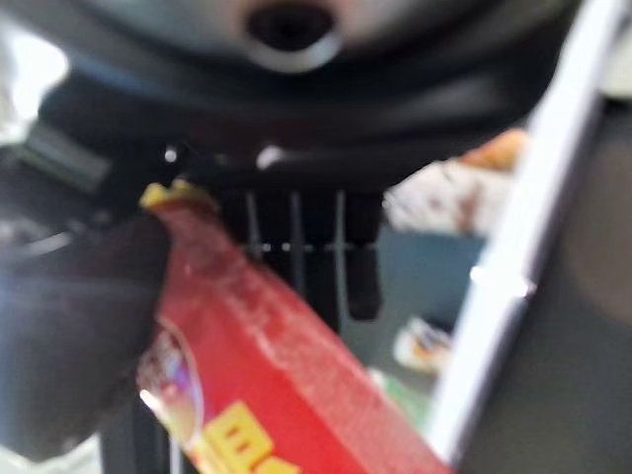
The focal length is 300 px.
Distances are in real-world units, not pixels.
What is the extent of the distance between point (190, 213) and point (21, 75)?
0.045 m

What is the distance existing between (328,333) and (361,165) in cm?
5.0

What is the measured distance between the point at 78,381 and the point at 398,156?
0.087m

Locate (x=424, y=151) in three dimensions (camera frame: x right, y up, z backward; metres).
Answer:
(0.027, 0.024, -0.073)

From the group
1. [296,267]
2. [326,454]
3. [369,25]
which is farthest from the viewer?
[296,267]

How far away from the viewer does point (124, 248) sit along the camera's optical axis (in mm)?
63

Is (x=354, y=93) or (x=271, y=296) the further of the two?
(x=271, y=296)

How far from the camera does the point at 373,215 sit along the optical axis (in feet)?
0.340

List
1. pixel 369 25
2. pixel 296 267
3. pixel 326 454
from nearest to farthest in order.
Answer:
1. pixel 369 25
2. pixel 326 454
3. pixel 296 267

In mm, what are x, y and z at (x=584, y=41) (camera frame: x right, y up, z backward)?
(177, 135, -192)

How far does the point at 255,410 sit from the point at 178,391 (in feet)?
0.063

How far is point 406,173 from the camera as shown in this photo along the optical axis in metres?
0.078

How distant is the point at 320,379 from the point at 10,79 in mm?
103

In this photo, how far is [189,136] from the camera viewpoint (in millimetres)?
60

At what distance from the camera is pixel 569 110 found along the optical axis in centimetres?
20.2

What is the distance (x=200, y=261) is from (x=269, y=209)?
0.090 feet

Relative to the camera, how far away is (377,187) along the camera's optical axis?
0.275 ft

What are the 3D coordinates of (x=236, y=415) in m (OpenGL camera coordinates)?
(-0.019, -0.040, -0.071)

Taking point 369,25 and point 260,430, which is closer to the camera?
point 369,25

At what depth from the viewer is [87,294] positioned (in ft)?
0.200

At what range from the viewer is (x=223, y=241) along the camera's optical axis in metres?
0.088

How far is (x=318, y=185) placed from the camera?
0.081 meters

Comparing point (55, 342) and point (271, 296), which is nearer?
point (55, 342)
